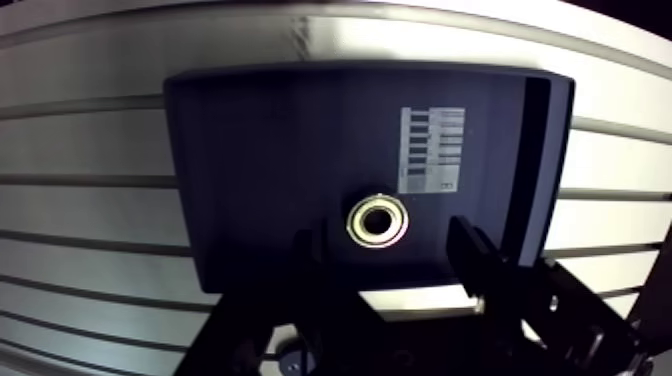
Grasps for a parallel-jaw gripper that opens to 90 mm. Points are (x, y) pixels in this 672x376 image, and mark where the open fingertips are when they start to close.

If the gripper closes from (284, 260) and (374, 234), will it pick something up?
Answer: No

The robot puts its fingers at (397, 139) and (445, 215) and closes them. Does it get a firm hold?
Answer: No

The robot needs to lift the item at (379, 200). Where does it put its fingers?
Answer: [[328, 229], [422, 201]]

